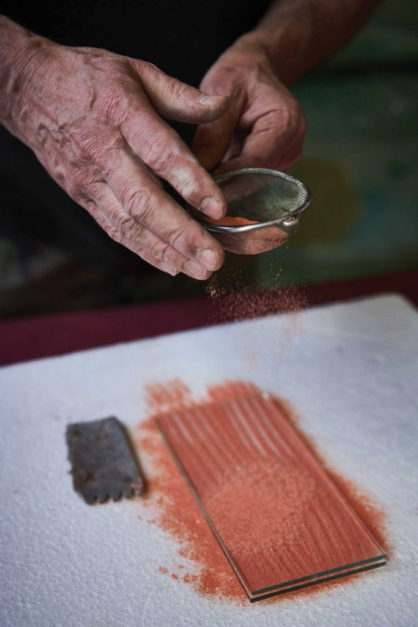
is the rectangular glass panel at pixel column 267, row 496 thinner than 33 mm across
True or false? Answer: false
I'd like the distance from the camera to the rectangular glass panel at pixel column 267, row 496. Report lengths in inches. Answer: about 22.7 in
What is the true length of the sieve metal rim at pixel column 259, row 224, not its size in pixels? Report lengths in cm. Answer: about 6.6 cm
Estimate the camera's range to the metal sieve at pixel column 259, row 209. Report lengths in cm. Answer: about 57.1 cm
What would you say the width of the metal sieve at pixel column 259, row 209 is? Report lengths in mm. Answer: about 61 mm
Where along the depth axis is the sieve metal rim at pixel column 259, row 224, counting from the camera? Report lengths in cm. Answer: about 51.2 cm
